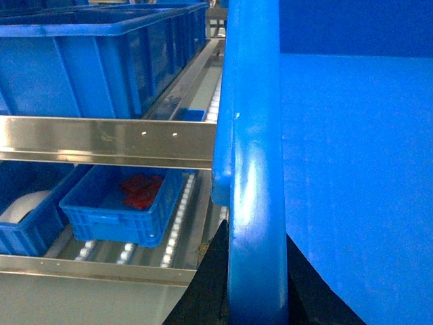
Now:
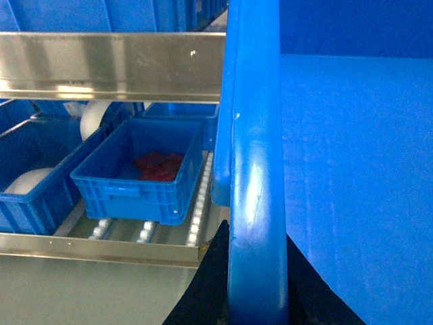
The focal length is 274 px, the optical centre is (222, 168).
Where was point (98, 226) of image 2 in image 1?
[84, 247]
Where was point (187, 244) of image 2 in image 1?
[161, 265]
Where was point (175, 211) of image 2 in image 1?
[151, 235]
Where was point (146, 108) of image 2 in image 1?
hidden
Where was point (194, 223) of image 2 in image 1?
[169, 245]
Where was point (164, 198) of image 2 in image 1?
[141, 225]
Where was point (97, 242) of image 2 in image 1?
[82, 263]
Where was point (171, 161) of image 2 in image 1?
[153, 184]
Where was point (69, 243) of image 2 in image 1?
[58, 263]
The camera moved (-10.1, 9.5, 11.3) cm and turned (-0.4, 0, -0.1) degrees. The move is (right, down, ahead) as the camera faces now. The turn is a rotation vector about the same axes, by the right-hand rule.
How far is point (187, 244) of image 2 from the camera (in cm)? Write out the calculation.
Same point in image 1: (161, 265)
Lens distortion: small
Corrected for the turn = (161, 265) rotated by (0.4, 0, 0.1) degrees = (161, 263)
Parallax in x = 161 - 187 = -26 px
Pixels from centre = 161 - 222 = -61 px
Depth = (focal length * move right - pixels from centre * move ahead) / parallax = (274 * (-10.1) - (-61) * 11.3) / (-26) = (-2767.4 - (-689.3)) / (-26) = -2078.1 / (-26) = 79.9 cm
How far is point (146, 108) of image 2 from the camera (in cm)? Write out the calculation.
Same point in image 1: hidden, so can't triangulate
Depth ≈ 119.4 cm
